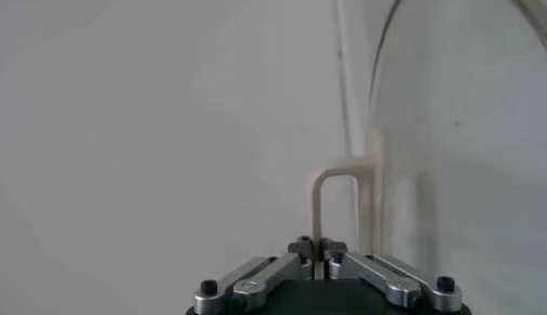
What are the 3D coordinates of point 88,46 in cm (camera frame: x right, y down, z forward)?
(-28.0, -16.9, 56.1)

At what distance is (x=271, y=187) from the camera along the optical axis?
22.54 inches

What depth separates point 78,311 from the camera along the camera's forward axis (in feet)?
2.01

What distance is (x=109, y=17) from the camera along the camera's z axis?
0.56m

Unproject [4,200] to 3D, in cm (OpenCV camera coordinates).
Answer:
(-43.1, 6.9, 59.9)

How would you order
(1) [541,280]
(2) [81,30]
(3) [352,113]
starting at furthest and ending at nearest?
(2) [81,30], (3) [352,113], (1) [541,280]

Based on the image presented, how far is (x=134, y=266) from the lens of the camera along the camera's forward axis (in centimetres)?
59.9

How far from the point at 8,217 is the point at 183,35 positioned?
411 millimetres

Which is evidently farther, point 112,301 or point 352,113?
point 112,301

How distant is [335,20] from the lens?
0.53 meters

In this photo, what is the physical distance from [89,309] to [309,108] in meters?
0.49

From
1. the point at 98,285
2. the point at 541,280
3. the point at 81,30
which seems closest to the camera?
the point at 541,280

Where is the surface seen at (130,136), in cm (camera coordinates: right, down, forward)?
(-22.3, -3.3, 57.4)

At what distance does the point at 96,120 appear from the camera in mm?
574

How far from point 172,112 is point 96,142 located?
5.14 inches

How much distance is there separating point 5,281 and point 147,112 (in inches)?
14.64

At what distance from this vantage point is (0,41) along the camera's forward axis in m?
0.57

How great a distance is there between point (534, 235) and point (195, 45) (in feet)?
1.69

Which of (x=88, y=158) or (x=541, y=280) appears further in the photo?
(x=88, y=158)

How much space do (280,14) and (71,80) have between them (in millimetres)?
338

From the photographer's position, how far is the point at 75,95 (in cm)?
57.1

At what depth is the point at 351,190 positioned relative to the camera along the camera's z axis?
564 mm

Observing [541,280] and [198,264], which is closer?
[541,280]
